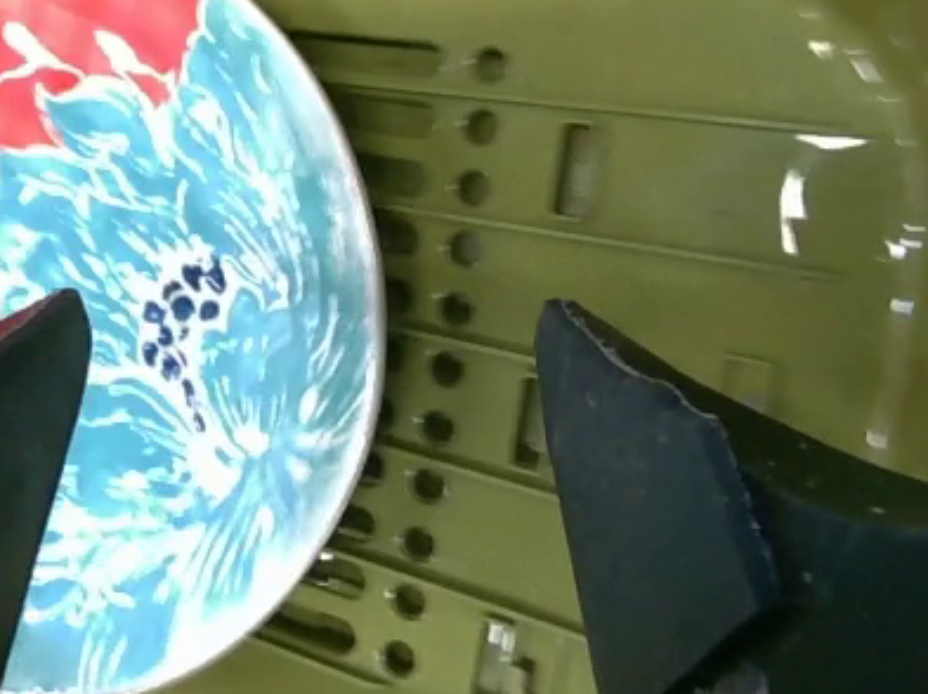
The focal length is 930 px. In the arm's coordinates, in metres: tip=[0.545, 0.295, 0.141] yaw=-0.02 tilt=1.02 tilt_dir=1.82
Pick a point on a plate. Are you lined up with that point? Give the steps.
Plate: pixel (20, 105)
Where the gripper would land if it went straight down: (475, 311)
Error right in the picture ≈ -0.124 m
Error up in the picture ≈ 0.058 m
Picture right, in the arm's axes = (cos(yaw), sin(yaw)) = (cos(-0.02), sin(-0.02)) = (1.000, -0.020)
Picture up, in the arm's axes = (-sin(yaw), cos(yaw)) = (0.020, 1.000)
Move = error right × picture right + error up × picture up = -0.124 × (1.000, -0.020) + 0.058 × (0.020, 1.000) = (-0.123, 0.060) m
Goal = tip + move = (0.545, 0.295) + (-0.123, 0.060) = (0.422, 0.355) m
Length of the move = √((-0.123)² + 0.060²) = 0.137 m
Lined up (within 0.02 m)? 0.137 ≥ 0.02, so no
